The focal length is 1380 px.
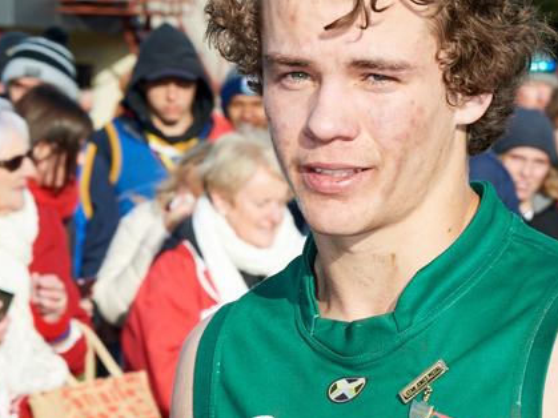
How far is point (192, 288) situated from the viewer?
16.1 ft

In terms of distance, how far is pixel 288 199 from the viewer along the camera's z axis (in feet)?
18.4

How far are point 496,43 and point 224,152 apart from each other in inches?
123

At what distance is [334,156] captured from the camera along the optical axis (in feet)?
7.01

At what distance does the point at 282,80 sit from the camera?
2.22 metres

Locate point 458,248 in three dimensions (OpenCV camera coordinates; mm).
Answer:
(287, 63, 2202)

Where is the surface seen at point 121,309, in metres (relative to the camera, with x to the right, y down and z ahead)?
(-0.62, 0.40, 5.50)

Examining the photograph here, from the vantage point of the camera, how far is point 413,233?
223 centimetres

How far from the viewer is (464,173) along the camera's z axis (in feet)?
7.50

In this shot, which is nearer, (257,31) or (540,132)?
(257,31)

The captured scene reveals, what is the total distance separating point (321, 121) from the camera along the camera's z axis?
2115mm

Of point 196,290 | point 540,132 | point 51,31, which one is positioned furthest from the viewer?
point 51,31

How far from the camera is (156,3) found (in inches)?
875

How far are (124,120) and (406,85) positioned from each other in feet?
16.0

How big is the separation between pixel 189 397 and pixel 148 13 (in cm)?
1852

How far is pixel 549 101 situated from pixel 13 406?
14.3 feet

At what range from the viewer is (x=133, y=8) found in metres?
20.4

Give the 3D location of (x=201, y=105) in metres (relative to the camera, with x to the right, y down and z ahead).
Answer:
(-0.41, -0.54, 7.27)

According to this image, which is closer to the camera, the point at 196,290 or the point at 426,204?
the point at 426,204

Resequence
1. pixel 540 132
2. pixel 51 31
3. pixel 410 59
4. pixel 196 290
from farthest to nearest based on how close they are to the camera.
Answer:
pixel 51 31 → pixel 540 132 → pixel 196 290 → pixel 410 59

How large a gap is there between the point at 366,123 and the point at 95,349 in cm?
321

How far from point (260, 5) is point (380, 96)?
314 millimetres

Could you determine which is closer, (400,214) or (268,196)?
(400,214)
